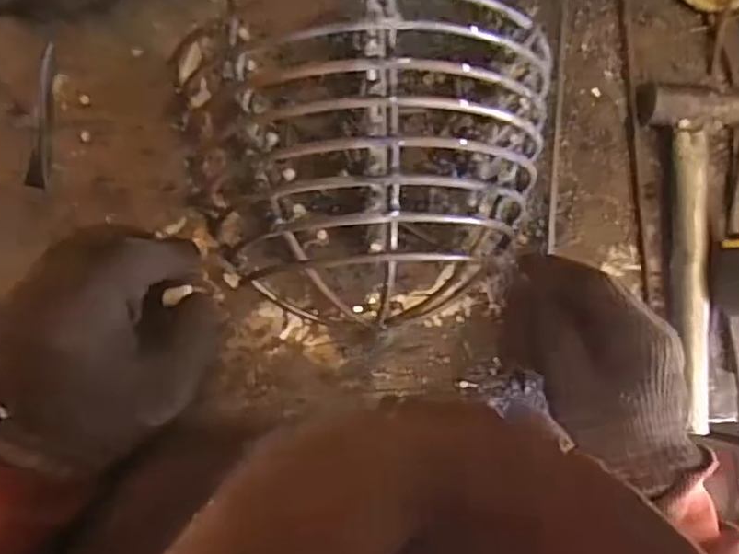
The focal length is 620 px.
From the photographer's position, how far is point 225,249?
408 mm

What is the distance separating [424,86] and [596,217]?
156 mm

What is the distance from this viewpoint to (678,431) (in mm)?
348

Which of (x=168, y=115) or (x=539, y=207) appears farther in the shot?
(x=539, y=207)

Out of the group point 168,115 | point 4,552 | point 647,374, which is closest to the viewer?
point 4,552

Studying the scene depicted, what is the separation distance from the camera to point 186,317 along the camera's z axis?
352mm

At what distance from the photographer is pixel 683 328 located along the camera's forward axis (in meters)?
0.433

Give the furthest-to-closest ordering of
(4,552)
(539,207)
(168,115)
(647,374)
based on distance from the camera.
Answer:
(539,207) > (168,115) > (647,374) > (4,552)

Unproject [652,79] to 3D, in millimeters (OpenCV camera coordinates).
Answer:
(205, -143, 448)

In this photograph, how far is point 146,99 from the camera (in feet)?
1.297

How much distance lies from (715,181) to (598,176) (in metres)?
0.091

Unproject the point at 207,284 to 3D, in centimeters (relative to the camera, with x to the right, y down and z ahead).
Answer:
(-10.7, 0.5, 40.8)

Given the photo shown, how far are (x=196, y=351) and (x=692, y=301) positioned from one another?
33.6cm

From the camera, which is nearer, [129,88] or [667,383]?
[667,383]

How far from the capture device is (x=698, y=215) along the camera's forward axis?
0.432 meters

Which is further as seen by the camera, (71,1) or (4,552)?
(71,1)

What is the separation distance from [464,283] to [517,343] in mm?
58

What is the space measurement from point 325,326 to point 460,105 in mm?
173

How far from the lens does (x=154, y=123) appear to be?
39.3cm

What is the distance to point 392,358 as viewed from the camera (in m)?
0.424

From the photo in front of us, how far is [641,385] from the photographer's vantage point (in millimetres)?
341

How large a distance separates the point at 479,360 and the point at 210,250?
19.8cm

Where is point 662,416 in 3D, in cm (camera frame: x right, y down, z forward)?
(16.3, 7.8, 34.3)
